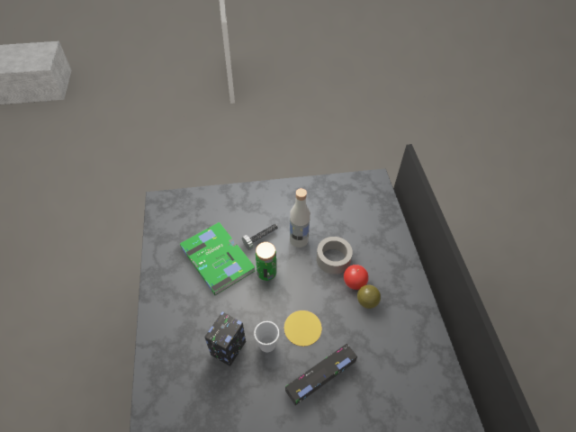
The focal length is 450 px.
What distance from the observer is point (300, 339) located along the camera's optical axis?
1236 mm

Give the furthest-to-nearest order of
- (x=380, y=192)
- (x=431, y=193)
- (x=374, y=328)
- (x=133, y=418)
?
(x=380, y=192), (x=431, y=193), (x=374, y=328), (x=133, y=418)

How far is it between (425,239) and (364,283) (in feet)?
1.074

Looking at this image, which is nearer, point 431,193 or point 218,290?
point 218,290

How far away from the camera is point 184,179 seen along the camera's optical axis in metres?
2.837

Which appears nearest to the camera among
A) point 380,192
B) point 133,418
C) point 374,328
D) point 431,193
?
point 133,418

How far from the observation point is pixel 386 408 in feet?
3.716

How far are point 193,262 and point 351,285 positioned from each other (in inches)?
18.84

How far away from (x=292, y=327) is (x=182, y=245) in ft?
1.413

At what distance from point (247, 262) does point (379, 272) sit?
0.404 metres

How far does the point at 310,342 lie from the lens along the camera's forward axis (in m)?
1.232

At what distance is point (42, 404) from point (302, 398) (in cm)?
147.9

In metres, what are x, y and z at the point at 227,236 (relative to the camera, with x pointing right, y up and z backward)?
(-0.192, -0.064, -1.422)

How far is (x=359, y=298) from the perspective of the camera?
127.0 cm

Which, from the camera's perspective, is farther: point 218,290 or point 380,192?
point 380,192

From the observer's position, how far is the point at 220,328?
1126mm

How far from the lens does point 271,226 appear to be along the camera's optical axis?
1437 mm

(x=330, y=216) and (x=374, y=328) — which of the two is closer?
(x=374, y=328)

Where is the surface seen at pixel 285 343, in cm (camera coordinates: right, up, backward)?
(-0.6, -34.9, -123.3)

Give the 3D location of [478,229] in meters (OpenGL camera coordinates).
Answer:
(1.108, -0.076, -2.623)

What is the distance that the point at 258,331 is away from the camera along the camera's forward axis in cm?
119.9

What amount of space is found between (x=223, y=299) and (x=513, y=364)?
1570mm

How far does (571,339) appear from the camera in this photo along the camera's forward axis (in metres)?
2.214
